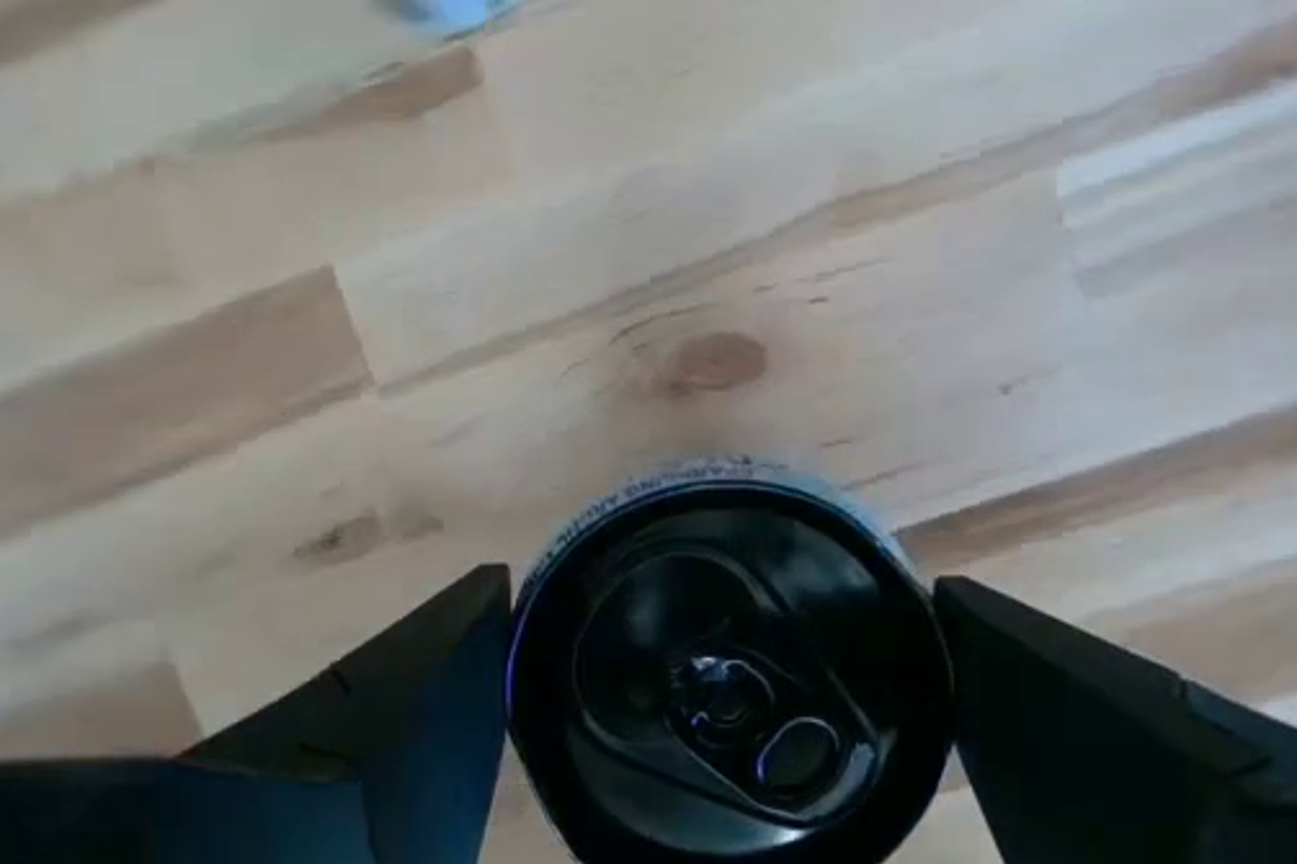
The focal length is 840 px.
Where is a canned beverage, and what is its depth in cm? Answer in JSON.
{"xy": [733, 682], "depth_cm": 9.7}
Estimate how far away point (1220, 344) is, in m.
0.241
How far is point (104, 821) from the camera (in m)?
0.036
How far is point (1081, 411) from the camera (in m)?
0.246
